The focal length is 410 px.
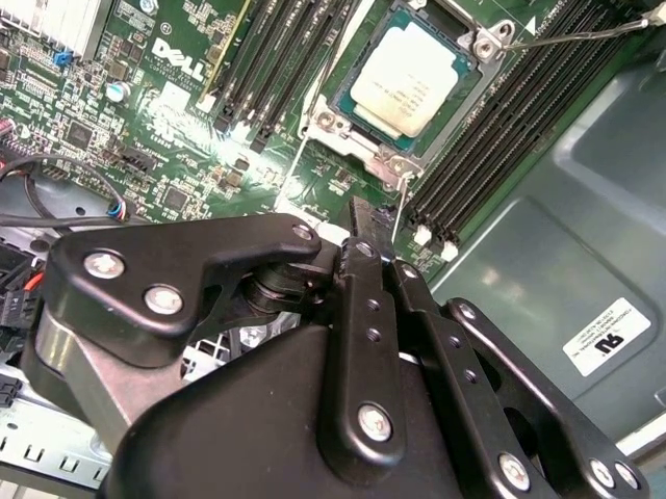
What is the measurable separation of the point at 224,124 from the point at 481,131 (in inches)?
5.28

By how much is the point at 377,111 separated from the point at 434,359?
0.496ft

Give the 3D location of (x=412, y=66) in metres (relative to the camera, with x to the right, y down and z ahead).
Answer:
(0.039, -0.088, 0.198)

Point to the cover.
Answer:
(348, 143)

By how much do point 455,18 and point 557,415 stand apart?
0.181 m

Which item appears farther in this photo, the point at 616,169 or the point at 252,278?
the point at 616,169

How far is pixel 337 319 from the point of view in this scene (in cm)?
9.0

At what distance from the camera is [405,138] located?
21.8 centimetres

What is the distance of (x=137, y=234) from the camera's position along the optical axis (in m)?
0.082

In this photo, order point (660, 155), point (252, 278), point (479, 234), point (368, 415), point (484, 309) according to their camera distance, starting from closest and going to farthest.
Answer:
1. point (368, 415)
2. point (252, 278)
3. point (660, 155)
4. point (484, 309)
5. point (479, 234)

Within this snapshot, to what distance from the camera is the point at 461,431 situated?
7.2 cm

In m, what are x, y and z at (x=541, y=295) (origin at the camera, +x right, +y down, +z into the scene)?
(0.096, 0.022, 0.187)

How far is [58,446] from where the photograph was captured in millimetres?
219

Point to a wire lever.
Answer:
(399, 203)

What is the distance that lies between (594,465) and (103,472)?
0.248m

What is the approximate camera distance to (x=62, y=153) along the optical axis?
22.4 centimetres

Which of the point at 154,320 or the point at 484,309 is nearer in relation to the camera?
the point at 154,320

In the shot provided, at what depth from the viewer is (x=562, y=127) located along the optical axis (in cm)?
22.2

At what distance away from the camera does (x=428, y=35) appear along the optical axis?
19.3cm
